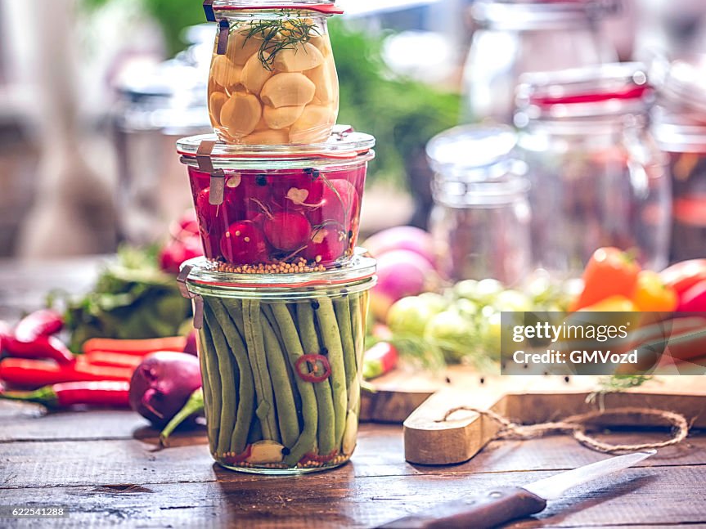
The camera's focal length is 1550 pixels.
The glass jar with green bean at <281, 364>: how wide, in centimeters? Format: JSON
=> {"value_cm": 10.9}
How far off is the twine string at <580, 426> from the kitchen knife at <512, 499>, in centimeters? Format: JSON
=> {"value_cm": 16.3}
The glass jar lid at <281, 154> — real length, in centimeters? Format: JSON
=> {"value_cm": 10.2}
